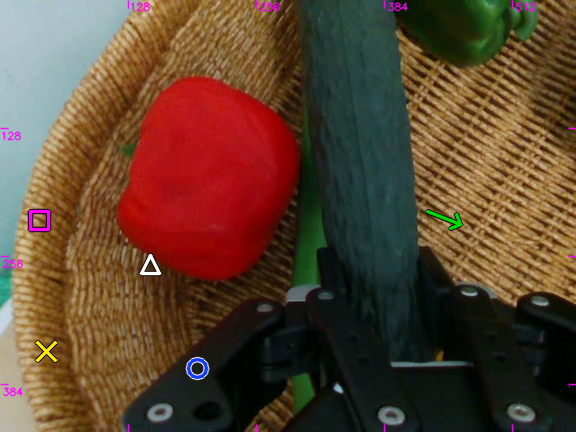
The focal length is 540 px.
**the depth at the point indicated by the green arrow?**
roughly 25.4 cm

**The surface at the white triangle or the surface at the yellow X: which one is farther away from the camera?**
the surface at the white triangle

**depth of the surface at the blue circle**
roughly 11.6 cm

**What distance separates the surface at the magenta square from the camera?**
roughly 19.7 cm

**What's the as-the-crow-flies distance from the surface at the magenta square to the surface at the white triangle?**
roughly 6.1 cm

